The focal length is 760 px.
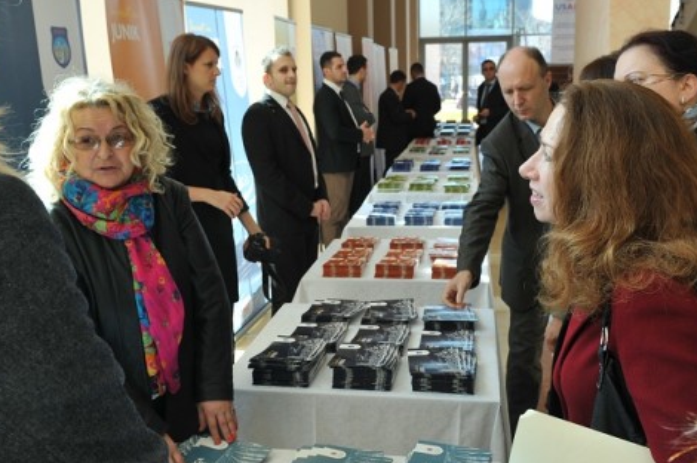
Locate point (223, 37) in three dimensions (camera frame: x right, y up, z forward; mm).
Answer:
(-837, 1291, 5085)

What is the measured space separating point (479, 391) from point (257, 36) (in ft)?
18.5

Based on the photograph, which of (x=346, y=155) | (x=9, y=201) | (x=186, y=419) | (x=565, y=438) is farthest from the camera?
(x=346, y=155)

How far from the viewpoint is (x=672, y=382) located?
1103mm

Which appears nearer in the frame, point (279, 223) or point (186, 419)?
point (186, 419)

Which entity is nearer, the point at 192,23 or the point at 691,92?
the point at 691,92

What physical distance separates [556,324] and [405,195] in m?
3.00

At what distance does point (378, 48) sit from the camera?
1077cm

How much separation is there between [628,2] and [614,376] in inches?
130

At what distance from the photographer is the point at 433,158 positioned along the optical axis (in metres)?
7.56

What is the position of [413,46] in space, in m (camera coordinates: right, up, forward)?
(1.57, 4.49, 18.62)

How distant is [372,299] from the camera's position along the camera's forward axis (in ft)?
9.95

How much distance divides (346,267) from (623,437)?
1.92m

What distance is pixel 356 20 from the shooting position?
1056cm

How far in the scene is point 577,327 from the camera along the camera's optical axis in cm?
137

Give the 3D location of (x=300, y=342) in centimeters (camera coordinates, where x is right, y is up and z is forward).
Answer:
(-14, -32, 221)

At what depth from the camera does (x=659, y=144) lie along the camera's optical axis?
1.32m

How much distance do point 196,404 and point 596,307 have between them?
1059 mm

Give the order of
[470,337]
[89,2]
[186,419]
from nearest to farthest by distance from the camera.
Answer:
[186,419] < [470,337] < [89,2]

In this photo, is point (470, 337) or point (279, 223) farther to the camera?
point (279, 223)

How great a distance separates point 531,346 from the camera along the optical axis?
2979 mm

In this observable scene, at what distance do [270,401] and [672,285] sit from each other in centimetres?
118

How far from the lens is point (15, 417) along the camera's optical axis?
0.67 meters
